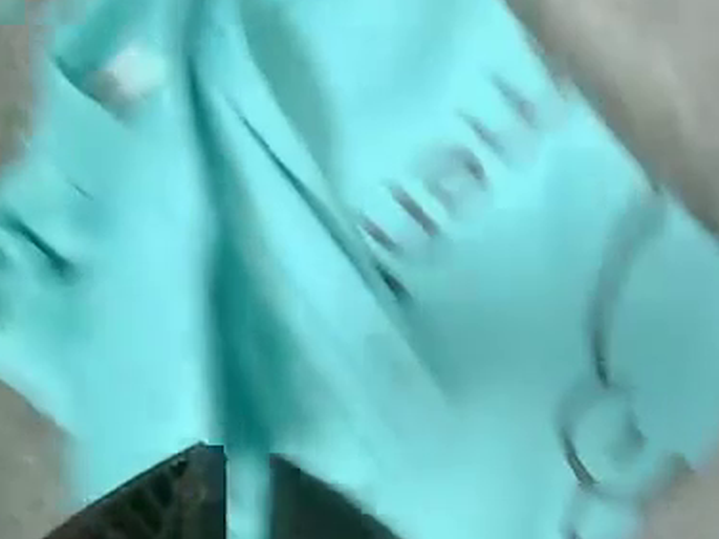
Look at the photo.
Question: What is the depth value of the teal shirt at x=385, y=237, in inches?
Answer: That's 7.7 in.

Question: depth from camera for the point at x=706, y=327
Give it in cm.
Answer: Approximately 20.2 cm.

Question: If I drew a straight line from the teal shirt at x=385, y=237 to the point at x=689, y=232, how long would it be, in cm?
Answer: Just about 6.7 cm.

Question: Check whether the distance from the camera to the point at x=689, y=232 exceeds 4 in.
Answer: Yes

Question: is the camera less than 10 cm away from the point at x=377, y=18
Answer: No

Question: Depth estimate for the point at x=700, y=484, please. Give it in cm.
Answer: It's 22.1 cm away.

